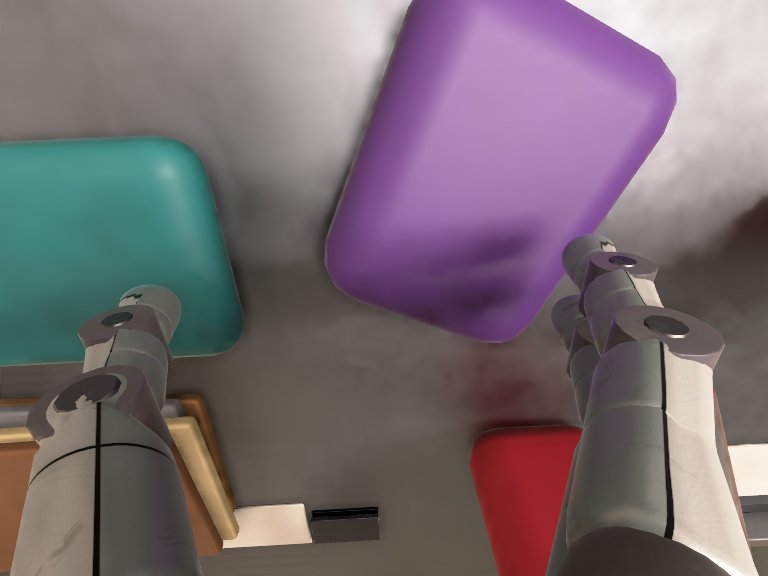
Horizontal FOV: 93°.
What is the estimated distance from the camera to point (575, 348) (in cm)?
11.2

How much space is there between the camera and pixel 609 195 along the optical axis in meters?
0.15

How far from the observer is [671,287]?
23.0 cm

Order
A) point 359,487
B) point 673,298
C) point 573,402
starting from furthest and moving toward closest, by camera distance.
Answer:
point 359,487 → point 573,402 → point 673,298

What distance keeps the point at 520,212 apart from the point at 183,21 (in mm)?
169

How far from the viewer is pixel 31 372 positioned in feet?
0.80

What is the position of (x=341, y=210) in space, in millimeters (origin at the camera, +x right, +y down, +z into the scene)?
(-19, -36, 166)

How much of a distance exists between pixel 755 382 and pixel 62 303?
17.83 inches

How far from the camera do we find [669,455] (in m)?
0.05

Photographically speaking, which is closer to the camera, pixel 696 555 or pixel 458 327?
pixel 696 555

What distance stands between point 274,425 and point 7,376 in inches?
7.07

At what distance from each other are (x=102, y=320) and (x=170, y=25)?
13.9cm

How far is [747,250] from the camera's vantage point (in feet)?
0.72

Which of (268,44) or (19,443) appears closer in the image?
(268,44)

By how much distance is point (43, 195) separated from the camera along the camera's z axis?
0.16m

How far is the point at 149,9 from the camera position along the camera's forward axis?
0.515ft

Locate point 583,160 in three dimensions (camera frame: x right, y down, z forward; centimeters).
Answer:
(8.0, -5.1, 14.4)

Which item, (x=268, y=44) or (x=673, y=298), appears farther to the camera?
(x=673, y=298)

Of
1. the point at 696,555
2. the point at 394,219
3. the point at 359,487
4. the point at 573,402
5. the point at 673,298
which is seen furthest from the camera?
the point at 359,487

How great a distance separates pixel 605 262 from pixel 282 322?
7.31 inches

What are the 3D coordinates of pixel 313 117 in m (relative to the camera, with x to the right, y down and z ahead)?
(-0.035, -0.084, 0.179)

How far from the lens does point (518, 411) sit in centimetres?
27.6

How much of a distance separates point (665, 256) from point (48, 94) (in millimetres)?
340
